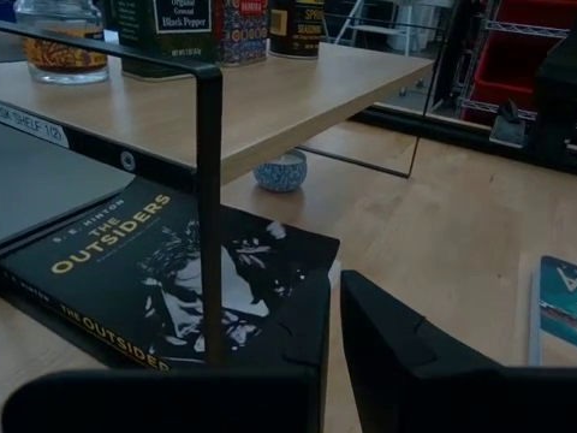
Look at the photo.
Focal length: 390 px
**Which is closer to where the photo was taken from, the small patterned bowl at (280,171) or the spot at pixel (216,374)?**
spot at pixel (216,374)

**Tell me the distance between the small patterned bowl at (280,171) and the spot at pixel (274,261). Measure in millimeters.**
176

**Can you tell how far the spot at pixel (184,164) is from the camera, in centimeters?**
13.4

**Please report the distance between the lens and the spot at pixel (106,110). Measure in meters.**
0.179

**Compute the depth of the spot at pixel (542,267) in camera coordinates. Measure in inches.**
13.0

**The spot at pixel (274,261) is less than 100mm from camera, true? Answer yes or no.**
no

